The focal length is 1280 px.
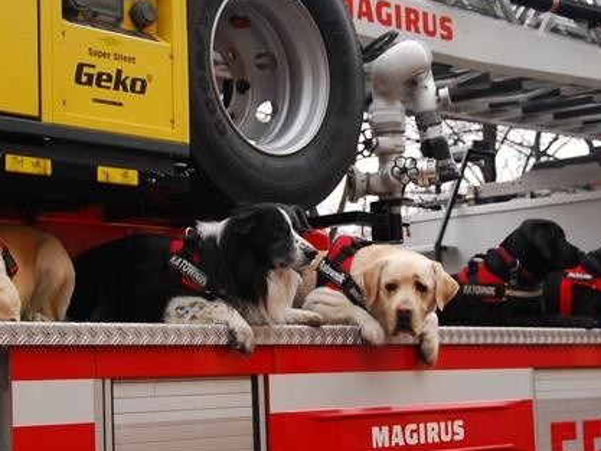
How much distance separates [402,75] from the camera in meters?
5.75

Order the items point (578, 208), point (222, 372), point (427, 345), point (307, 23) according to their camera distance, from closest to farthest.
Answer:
1. point (222, 372)
2. point (427, 345)
3. point (307, 23)
4. point (578, 208)

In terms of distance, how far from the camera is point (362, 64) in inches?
214

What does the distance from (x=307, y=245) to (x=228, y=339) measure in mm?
709

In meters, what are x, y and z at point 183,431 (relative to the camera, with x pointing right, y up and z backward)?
(-0.32, -0.57, -3.54)

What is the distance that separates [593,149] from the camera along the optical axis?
8.55 meters

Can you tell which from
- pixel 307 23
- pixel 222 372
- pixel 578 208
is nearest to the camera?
pixel 222 372

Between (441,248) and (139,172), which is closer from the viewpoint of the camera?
(139,172)

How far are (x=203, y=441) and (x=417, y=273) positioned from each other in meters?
1.24

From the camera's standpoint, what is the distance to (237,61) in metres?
5.28

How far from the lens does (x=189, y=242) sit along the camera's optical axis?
4.37m

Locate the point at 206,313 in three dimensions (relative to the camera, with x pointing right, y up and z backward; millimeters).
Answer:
(-299, -281, -4089)

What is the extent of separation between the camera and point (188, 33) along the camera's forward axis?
4.41 m

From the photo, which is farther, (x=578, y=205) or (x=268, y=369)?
(x=578, y=205)

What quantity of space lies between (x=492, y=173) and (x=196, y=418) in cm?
803

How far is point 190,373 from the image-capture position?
11.8 ft

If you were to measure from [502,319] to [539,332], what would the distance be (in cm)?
104

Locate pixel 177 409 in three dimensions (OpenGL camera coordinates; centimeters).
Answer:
(-34, -51, -354)

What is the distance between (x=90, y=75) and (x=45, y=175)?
0.37m

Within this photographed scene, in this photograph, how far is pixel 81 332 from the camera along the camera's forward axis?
129 inches

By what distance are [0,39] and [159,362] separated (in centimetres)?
105

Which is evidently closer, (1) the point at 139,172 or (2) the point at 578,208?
(1) the point at 139,172

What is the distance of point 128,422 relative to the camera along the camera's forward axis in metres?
3.37
